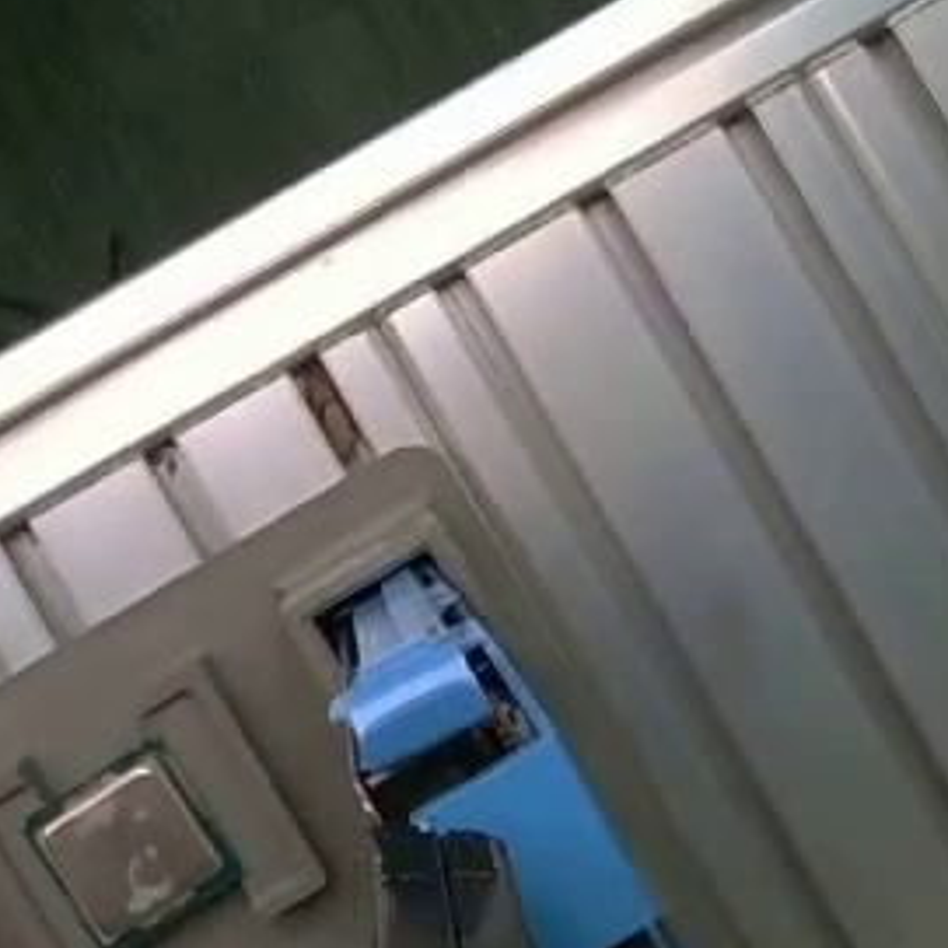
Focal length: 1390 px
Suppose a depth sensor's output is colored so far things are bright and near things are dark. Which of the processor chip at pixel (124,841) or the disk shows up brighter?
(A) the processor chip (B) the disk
(A) the processor chip
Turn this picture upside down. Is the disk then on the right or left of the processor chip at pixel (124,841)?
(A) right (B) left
(B) left
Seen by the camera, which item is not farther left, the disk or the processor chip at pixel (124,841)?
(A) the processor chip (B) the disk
(B) the disk
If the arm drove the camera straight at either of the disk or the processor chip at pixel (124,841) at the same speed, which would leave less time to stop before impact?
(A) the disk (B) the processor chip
(A) the disk
